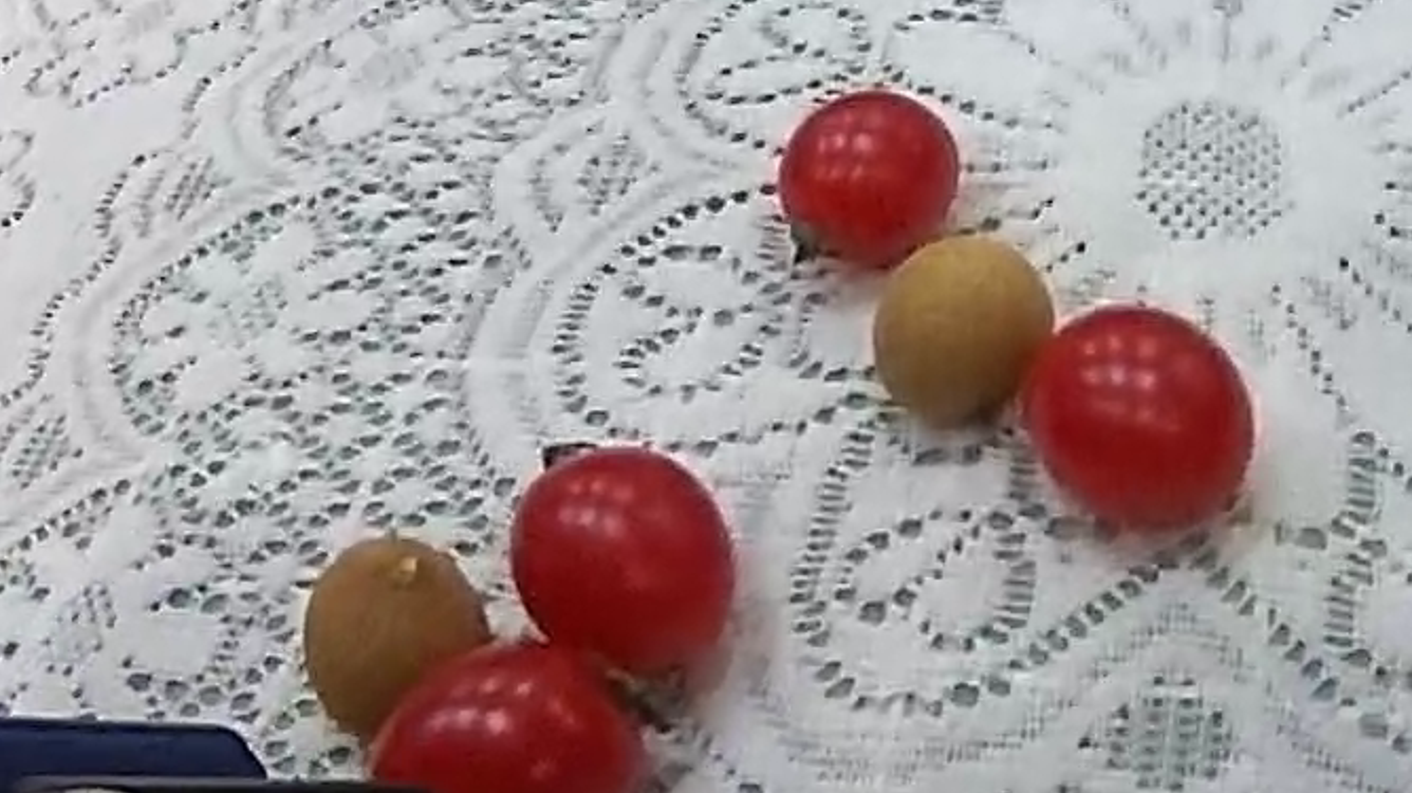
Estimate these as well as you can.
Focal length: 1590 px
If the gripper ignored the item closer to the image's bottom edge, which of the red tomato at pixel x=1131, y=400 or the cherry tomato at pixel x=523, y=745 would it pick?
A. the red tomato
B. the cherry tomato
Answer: A.
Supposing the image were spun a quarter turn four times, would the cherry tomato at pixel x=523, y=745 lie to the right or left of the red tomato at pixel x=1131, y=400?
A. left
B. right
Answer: A.
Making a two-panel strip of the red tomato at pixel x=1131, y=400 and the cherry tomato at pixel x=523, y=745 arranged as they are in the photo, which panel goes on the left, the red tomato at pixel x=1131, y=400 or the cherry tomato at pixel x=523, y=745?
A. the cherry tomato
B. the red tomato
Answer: A.
